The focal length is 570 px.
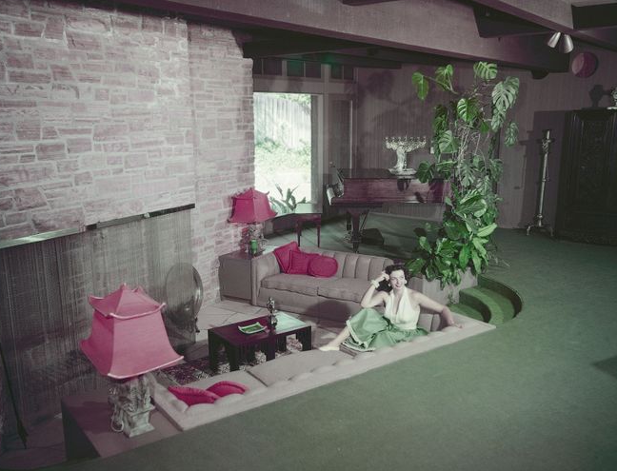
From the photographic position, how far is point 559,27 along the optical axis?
5522 mm

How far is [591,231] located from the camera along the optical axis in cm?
884

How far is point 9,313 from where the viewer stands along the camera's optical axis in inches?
185

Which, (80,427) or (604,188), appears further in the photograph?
(604,188)

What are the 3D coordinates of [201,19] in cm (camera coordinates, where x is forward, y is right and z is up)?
(684, -128, 258)

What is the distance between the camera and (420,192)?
8.73m

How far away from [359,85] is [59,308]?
8419 mm

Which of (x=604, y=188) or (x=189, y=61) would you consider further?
(x=604, y=188)

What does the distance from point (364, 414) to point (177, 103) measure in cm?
415

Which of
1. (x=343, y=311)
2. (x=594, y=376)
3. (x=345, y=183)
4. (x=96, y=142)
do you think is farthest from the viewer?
(x=345, y=183)

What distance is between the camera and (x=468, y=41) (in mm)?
6150

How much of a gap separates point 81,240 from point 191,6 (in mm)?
2581

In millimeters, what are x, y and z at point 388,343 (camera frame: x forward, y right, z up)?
(4949, 686, -938)

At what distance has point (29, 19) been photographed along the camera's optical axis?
4613mm

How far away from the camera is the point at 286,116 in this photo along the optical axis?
35.1 ft

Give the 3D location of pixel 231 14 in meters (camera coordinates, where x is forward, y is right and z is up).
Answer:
(3.94, -0.53, 1.52)

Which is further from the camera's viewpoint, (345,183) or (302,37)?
(345,183)

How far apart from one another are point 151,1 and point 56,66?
5.88ft

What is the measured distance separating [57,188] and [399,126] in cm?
788

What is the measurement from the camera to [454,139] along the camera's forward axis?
734cm

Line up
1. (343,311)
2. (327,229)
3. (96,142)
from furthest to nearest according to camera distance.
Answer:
(327,229) > (343,311) > (96,142)

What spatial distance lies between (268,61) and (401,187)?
11.0 feet

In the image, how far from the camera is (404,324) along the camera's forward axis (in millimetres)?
5107
